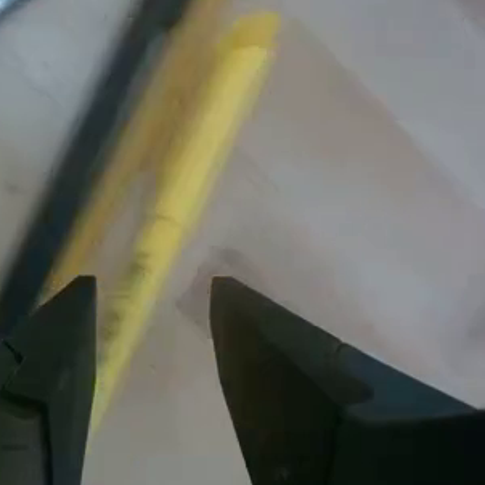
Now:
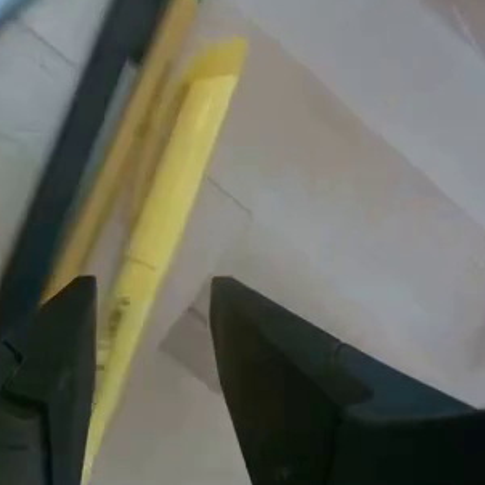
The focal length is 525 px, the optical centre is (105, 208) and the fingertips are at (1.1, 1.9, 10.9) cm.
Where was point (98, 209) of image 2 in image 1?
[125, 166]
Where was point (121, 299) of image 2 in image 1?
[141, 252]
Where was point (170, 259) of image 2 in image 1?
[192, 219]
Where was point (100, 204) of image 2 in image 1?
[127, 161]
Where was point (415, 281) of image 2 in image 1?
[420, 265]
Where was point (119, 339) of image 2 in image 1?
[138, 291]
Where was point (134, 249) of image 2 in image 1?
[156, 207]
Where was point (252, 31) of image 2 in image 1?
[282, 11]
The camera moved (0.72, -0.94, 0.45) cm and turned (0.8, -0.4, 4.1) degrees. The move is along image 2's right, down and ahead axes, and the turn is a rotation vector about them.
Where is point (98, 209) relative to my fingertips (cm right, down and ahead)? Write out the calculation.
Match in image 1: (125, 166)
Lens distortion: small
Without the rotation = (125, 166) rotated by (-0.8, 0.4, -4.1) degrees = (126, 172)
Parallax in y = 172 - 209 = -37 px
Pixels from centre = 172 - 208 = -36 px
Depth = (focal length * move down - pixels from centre * move ahead) / parallax = (525 * (-0.94) - (-36) * 0.45) / (-37) = (-493.5 - (-16.2)) / (-37) = -477.3 / (-37) = 12.9 cm
Right of the camera = (x - centre x) * depth / focal length = (98 - 105) * 12.9 / 525 = -0.2 cm
Down from the camera = (y - centre y) * depth / focal length = (209 - 208) * 12.9 / 525 = 0.0 cm
From the fingertips = (right, down, depth) - fingertips = (-0.2, 0.0, 12.9) - (1.1, 1.9, 10.9) = (-1.3, -1.9, 2.0) cm
Is that point where the fingertips would close? no
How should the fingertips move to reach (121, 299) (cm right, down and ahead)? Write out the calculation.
Match in image 1: (141, 252)
Lens distortion: small
Without the rotation = (141, 252) rotated by (-0.8, 0.4, -4.1) degrees = (148, 257)
Parallax in y = 257 - 299 = -42 px
Pixels from centre = 257 - 208 = 49 px
Depth = (focal length * move down - pixels from centre * move ahead) / parallax = (525 * (-0.94) - 49 * 0.45) / (-42) = (-493.5 - 22.05) / (-42) = -515.55 / (-42) = 12.3 cm
Right of the camera = (x - centre x) * depth / focal length = (121 - 105) * 12.3 / 525 = 0.4 cm
Down from the camera = (y - centre y) * depth / focal length = (299 - 208) * 12.3 / 525 = 2.1 cm
From the fingertips = (right, down, depth) - fingertips = (0.4, 2.1, 12.3) - (1.1, 1.9, 10.9) = (-0.7, 0.2, 1.4) cm
Is that point where the fingertips would close? maybe
